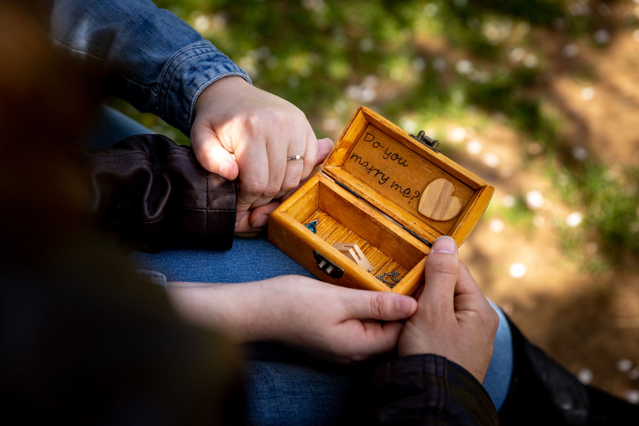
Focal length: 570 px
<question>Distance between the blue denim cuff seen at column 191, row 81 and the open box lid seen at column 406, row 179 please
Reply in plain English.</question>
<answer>Taking depth into account, the blue denim cuff seen at column 191, row 81 and the open box lid seen at column 406, row 179 are 16.1 cm apart.</answer>
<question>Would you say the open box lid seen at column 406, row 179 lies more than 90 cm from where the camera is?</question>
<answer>No</answer>
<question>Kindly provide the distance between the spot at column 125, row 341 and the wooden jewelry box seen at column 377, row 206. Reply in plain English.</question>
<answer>distance from the spot at column 125, row 341 to the wooden jewelry box seen at column 377, row 206 is roughly 23.1 cm</answer>
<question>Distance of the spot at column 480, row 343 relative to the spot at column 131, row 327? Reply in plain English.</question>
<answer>Going straight from the spot at column 131, row 327 to the spot at column 480, row 343 covers 20.8 cm.</answer>
